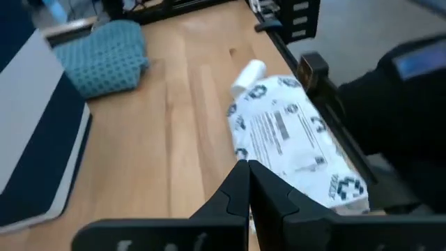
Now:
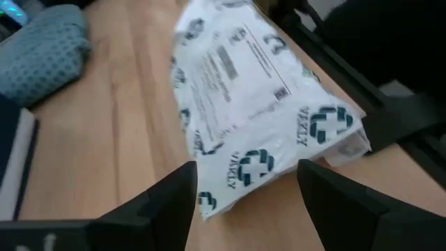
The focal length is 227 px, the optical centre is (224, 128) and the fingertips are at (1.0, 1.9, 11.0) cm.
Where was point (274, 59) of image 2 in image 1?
[317, 135]
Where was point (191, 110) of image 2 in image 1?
[249, 151]
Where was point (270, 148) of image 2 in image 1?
[310, 194]
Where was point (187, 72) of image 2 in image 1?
[246, 121]
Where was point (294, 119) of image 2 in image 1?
[328, 181]
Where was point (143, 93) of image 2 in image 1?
[196, 122]
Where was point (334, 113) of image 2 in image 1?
[353, 184]
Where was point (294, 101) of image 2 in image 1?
[329, 169]
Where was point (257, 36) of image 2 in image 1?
[306, 114]
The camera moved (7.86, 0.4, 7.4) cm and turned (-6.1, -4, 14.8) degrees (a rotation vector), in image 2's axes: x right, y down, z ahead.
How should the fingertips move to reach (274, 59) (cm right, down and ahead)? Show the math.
Same point in image 1: (317, 135)
Lens distortion: small
Without the rotation = (317, 135) rotated by (6.1, 4, -14.8) degrees = (332, 84)
Disparity in x = 332 - 274 = 58 px
Pixels from centre = 332 - 224 = 108 px
Depth = (focal length * move right - pixels from centre * move ahead) / disparity = (227 * 7.86 - 108 * 7.4) / 58 = (1784.22 - 799.2) / 58 = 985.02 / 58 = 17.0 cm
Right of the camera = (x - centre x) * depth / focal length = (274 - 224) * 17.0 / 227 = 3.7 cm
Down from the camera = (y - centre y) * depth / focal length = (59 - 128) * 17.0 / 227 = -5.2 cm
From the fingertips = (right, down, depth) - fingertips = (3.7, -5.2, 17.0) - (1.0, 1.9, 11.0) = (2.7, -7.1, 6.0) cm
Would the fingertips close on that exact spot? no
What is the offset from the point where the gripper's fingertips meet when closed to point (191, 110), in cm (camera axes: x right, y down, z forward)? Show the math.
Same point in image 1: (249, 151)
Lens distortion: small
Without the rotation = (249, 151) rotated by (6.1, 4, -14.8) degrees = (267, 118)
Disparity in x = 267 - 191 = 76 px
Pixels from centre = 267 - 224 = 43 px
Depth = (focal length * move right - pixels from centre * move ahead) / disparity = (227 * 7.86 - 43 * 7.4) / 76 = (1784.22 - 318.2) / 76 = 1466.02 / 76 = 19.3 cm
Right of the camera = (x - centre x) * depth / focal length = (191 - 224) * 19.3 / 227 = -2.8 cm
Down from the camera = (y - centre y) * depth / focal length = (110 - 128) * 19.3 / 227 = -1.5 cm
From the fingertips = (right, down, depth) - fingertips = (-2.8, -1.5, 19.3) - (1.0, 1.9, 11.0) = (-3.8, -3.4, 8.3) cm
Would the fingertips close on that exact spot? no
